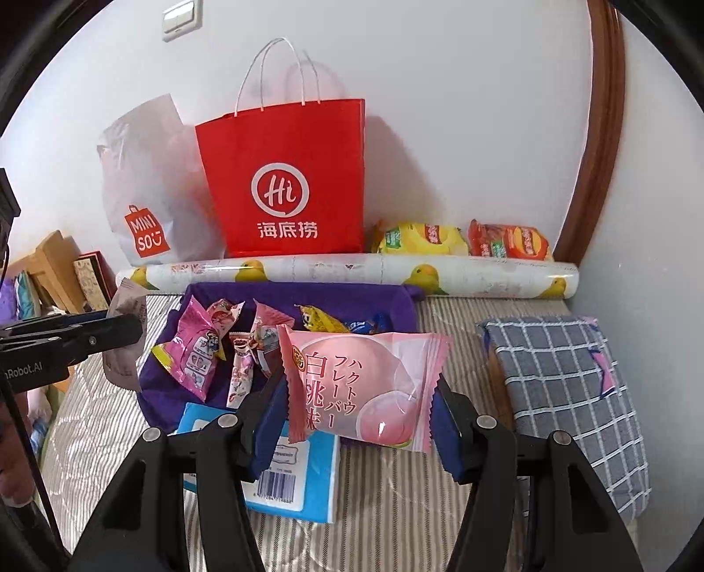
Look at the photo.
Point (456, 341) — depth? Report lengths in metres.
0.349 metres

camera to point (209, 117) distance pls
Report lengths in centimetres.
34.7 centimetres

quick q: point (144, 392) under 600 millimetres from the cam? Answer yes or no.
yes

